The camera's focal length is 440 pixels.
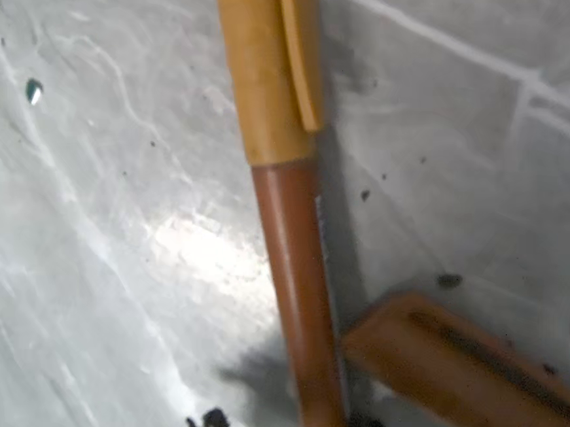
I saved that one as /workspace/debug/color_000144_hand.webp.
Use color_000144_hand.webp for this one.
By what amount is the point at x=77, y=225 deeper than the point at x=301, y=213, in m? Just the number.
0.028
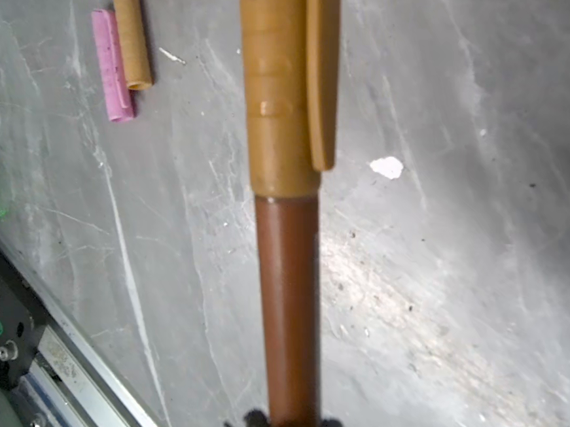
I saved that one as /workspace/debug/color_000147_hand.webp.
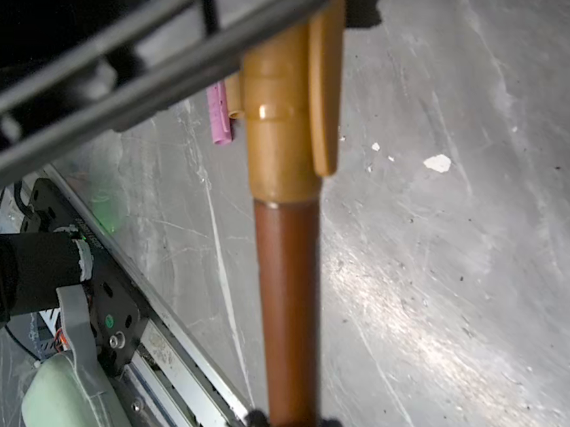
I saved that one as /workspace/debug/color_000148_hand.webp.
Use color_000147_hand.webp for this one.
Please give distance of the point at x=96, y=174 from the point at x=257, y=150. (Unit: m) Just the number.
0.220
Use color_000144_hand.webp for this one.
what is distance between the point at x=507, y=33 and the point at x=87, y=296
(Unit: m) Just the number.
0.104
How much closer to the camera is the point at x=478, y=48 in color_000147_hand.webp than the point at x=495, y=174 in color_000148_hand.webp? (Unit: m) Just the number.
0.051
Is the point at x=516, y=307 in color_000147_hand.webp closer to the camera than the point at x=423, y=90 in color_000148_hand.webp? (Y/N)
Y
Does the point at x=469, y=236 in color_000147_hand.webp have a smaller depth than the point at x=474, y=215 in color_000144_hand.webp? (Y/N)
N
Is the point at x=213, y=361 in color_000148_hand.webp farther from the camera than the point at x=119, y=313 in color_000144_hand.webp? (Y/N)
Y
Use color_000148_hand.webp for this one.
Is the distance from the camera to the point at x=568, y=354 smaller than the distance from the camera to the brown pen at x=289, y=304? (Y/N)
N
